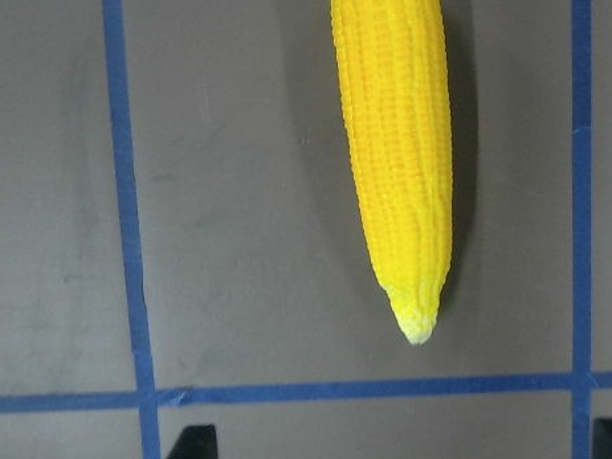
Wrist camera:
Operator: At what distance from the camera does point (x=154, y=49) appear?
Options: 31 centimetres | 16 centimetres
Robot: 31 centimetres
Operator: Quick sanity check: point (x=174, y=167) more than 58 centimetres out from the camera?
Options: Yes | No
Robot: No
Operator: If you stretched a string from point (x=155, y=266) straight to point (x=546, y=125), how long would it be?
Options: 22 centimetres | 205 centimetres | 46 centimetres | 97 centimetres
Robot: 22 centimetres
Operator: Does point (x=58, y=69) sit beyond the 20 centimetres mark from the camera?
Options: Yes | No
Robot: Yes
